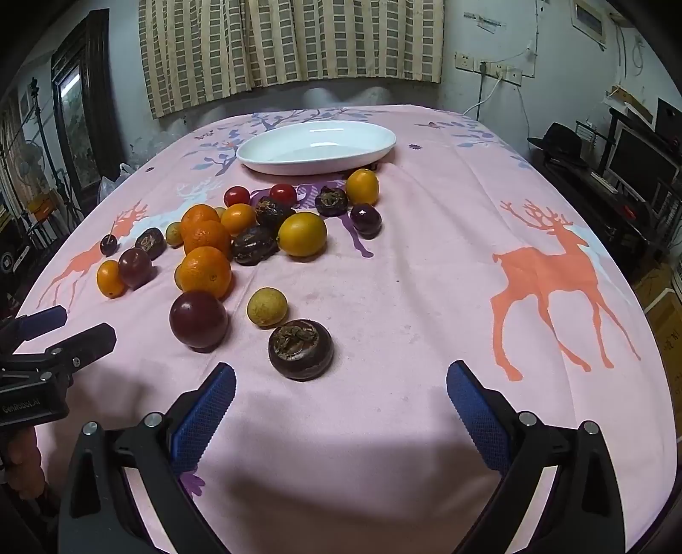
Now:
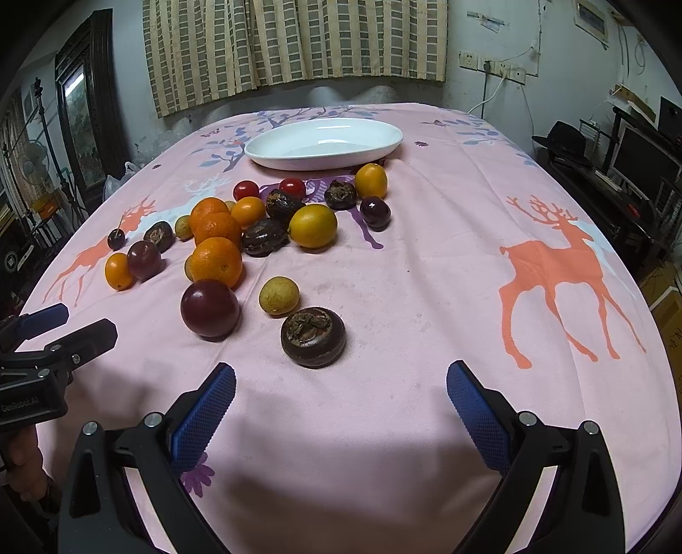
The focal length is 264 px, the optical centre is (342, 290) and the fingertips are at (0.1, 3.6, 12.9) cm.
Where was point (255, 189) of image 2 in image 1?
[246, 195]
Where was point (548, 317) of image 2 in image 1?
[541, 327]
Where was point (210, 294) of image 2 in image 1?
[198, 305]
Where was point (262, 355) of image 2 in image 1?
[250, 366]
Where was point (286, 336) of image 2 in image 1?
[273, 349]
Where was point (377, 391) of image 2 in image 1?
[365, 404]
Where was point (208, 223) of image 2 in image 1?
[197, 231]
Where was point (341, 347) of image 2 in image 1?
[328, 360]
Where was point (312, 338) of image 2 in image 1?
[299, 351]
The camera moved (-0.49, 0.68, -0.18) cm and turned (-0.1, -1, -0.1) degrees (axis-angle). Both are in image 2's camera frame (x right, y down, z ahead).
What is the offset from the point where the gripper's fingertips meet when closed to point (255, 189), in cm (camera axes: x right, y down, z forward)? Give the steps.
Match in image 1: (246, 195)
Lens distortion: small
Without the rotation = (246, 195) rotated by (0.1, 1, 0.1) degrees = (251, 195)
Parallax in y = 195 - 189 = 6 px, too small to triangulate
Estimated depth ≈ 28.1 cm
Right of the camera ≈ -10.2 cm
Down from the camera ≈ -11.8 cm
From the fingertips = (right, down, depth) - fingertips = (-10.2, -11.8, 28.1) - (0.1, 3.6, 12.9) = (-10.3, -15.4, 15.2) cm
If I closed now, would that point be between the fingertips? no
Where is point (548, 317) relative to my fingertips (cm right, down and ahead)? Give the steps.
Match in image 1: (541, 327)
Lens distortion: too large to triangulate
Estimated depth ≈ 15.2 cm
Right of the camera ≈ 15.5 cm
Down from the camera ≈ 2.0 cm
From the fingertips = (right, down, depth) - fingertips = (15.5, 2.0, 15.2) - (0.1, 3.6, 12.9) = (15.4, -1.6, 2.3) cm
If I closed now, would that point be between the fingertips? no
